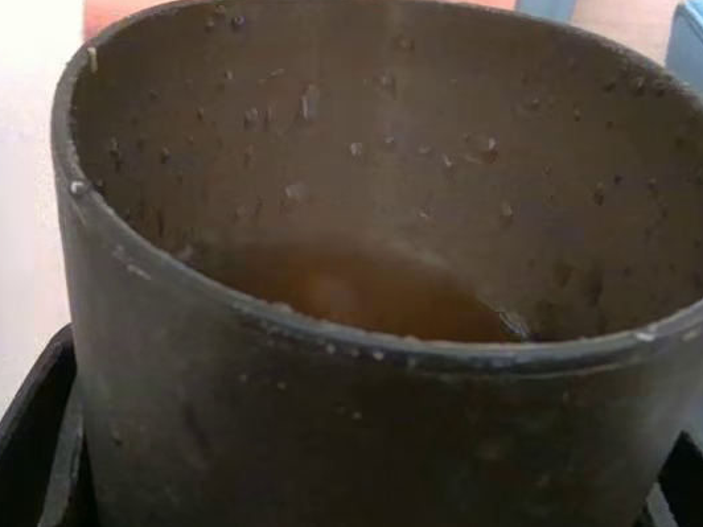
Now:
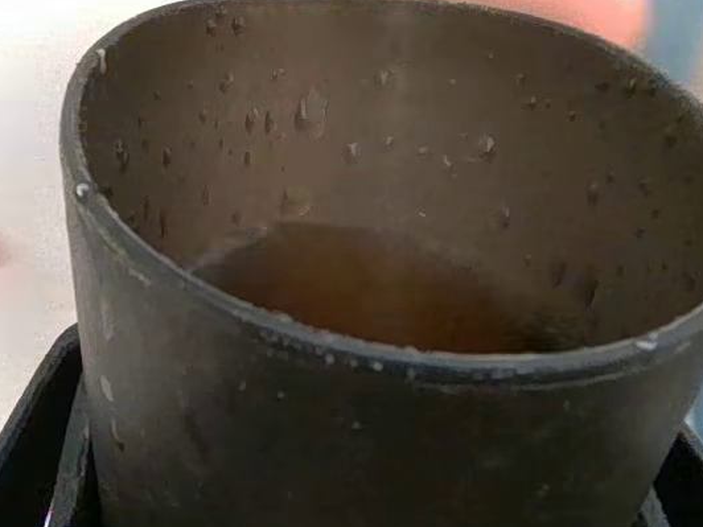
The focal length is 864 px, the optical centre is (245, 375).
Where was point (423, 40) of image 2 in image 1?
on the gripper
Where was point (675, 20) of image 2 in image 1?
out of view
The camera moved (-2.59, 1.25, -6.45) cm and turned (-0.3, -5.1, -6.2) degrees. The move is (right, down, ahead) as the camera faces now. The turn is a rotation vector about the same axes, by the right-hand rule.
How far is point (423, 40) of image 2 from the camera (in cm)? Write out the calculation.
Same point in image 1: it moves with the camera, so can't triangulate
Depth by eye ≈ 11.2 cm
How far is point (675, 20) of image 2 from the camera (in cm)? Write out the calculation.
Same point in image 1: out of view, so can't triangulate
Depth by eye ≈ 96.4 cm
